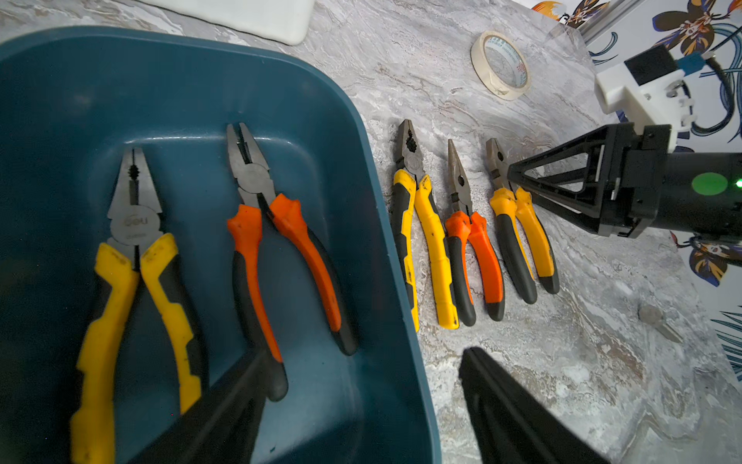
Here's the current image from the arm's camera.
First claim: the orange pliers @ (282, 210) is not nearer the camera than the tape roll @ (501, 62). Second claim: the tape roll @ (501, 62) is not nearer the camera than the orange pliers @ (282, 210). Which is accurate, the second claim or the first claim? the second claim
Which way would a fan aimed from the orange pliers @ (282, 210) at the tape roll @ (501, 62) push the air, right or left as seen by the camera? right
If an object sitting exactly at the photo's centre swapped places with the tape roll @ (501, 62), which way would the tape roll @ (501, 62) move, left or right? left
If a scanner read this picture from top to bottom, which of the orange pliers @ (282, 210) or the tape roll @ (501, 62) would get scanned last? the orange pliers
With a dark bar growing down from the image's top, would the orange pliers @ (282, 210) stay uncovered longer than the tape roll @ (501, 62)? yes
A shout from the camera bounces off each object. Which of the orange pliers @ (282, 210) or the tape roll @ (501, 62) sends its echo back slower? the tape roll
